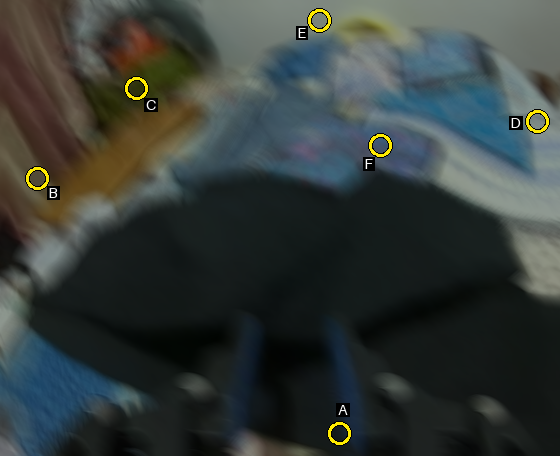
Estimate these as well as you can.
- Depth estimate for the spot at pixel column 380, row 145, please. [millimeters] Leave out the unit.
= 374
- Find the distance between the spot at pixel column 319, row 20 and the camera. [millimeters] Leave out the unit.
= 1330
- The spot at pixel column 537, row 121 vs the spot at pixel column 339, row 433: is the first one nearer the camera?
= No
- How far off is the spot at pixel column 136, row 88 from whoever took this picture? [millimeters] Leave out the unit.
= 1420
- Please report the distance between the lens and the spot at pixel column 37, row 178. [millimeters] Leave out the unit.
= 1296
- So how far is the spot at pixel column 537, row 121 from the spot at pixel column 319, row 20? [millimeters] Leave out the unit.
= 1300
